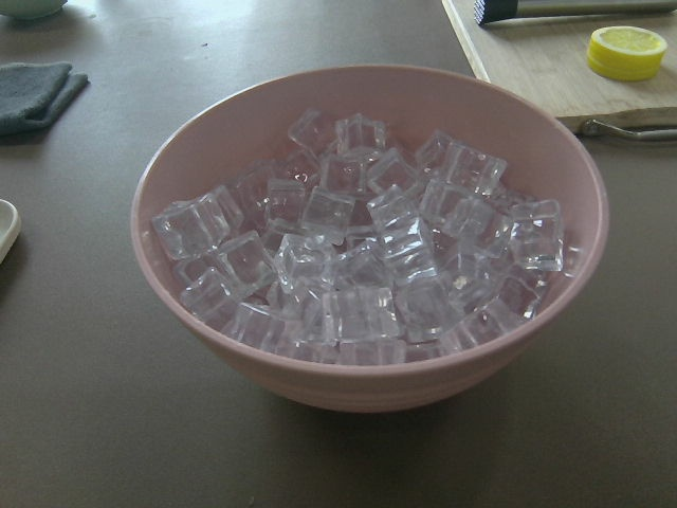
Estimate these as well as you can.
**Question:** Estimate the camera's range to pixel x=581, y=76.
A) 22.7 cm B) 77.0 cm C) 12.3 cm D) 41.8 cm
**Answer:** D

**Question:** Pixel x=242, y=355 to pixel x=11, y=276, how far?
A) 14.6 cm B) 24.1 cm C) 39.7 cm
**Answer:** B

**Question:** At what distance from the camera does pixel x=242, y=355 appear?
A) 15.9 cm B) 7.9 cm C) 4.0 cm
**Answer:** A

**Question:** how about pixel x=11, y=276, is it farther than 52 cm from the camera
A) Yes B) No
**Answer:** B

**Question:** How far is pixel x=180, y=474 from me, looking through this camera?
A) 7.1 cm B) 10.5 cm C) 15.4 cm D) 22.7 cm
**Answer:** D

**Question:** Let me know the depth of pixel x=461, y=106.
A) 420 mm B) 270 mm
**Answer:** B

